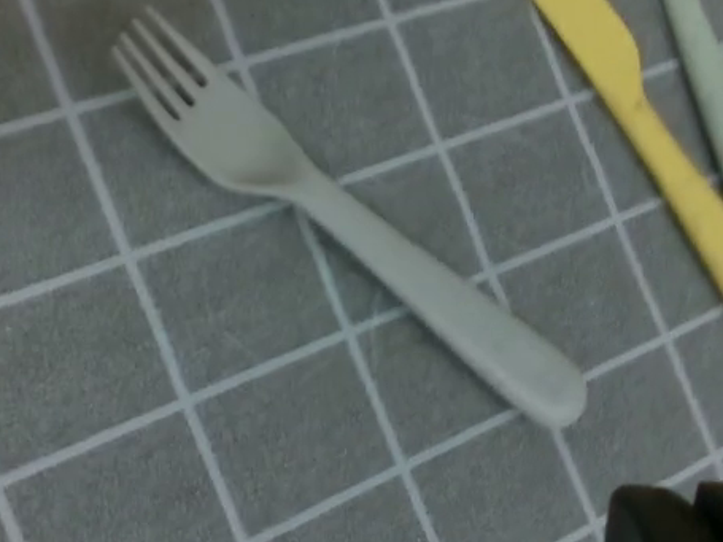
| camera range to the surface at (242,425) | 0.248 m |
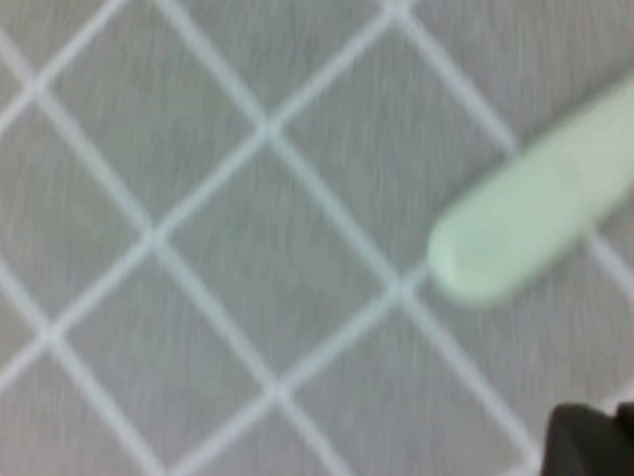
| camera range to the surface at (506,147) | 0.193 m |
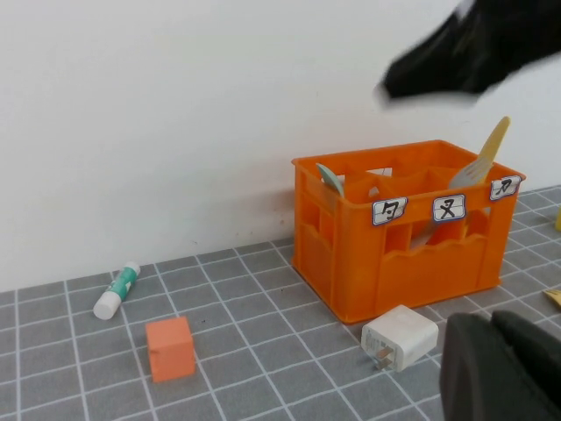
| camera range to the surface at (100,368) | 0.472 m |
